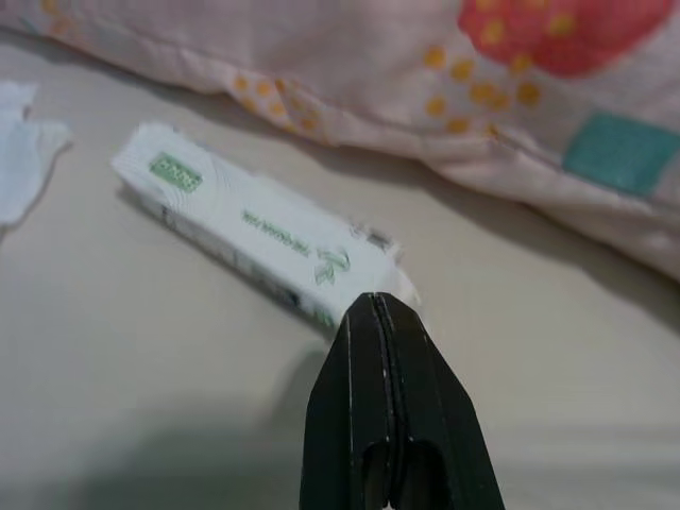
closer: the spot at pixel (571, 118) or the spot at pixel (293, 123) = the spot at pixel (571, 118)
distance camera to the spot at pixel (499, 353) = 7.3 inches
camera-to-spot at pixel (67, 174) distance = 8.3 inches
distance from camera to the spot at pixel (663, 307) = 8.1 inches
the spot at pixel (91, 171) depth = 8.4 inches
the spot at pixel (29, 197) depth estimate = 7.8 inches
